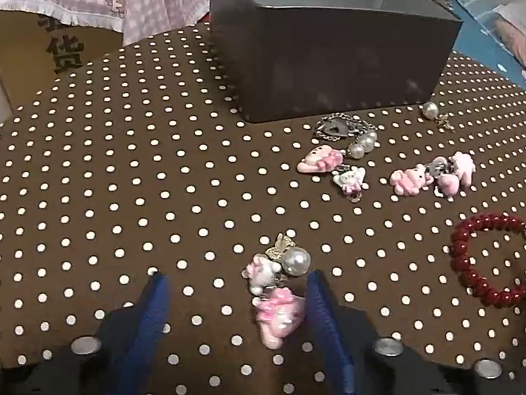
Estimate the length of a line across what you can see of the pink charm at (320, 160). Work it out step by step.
Actual size: about 2.0 cm
Endpoints: (304, 173), (336, 149)
Size in the image = sqrt((336 - 304)^2 + (173 - 149)^2) = 40 px
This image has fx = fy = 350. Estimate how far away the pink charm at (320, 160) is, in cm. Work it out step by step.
Distance = focal length * actual size / size in the image = 350 * 2.0 / 40 = 17.5 cm
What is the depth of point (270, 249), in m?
0.140
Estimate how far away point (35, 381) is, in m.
0.061
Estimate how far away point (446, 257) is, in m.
0.143
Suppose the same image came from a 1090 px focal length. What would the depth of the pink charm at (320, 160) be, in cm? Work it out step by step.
Distance = focal length * actual size / size in the image = 1090 * 2.0 / 40 = 54.5 cm
